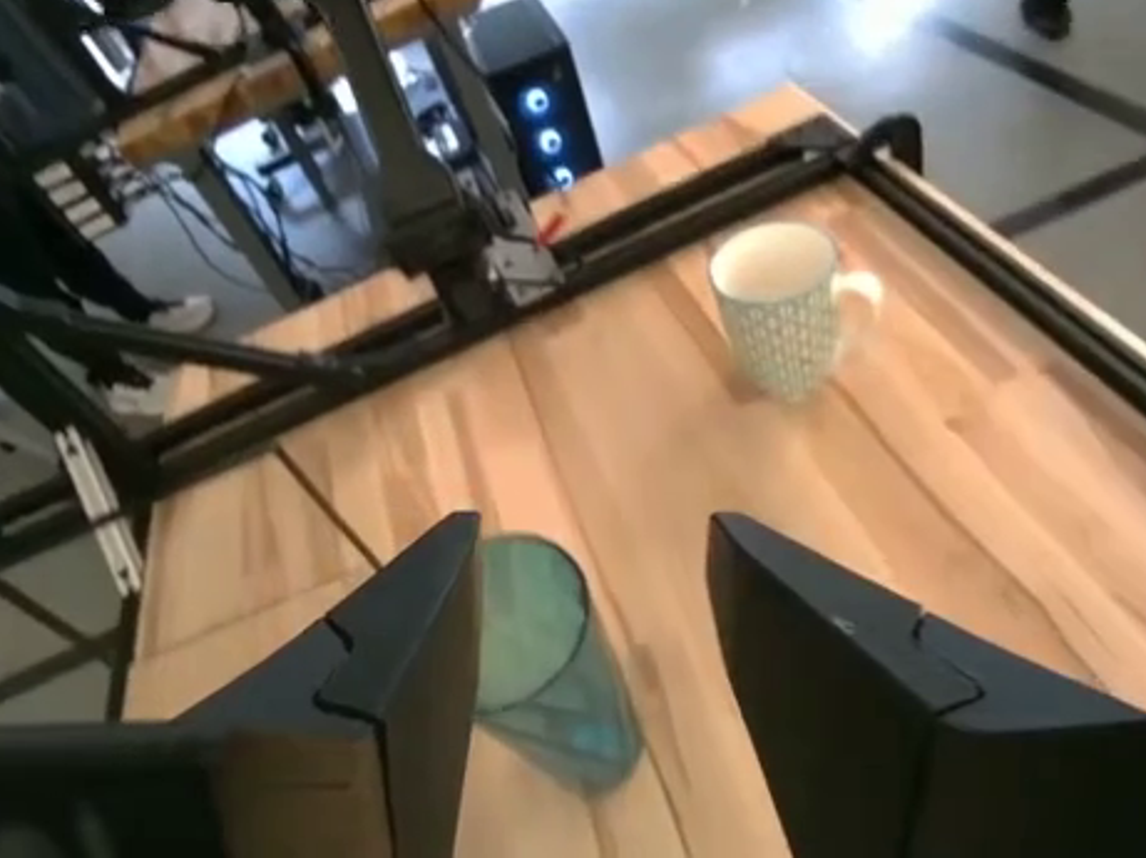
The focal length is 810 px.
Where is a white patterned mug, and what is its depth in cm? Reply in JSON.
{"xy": [781, 284], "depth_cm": 55.5}
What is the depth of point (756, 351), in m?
0.56
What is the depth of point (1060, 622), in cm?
43.6
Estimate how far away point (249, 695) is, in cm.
6.0
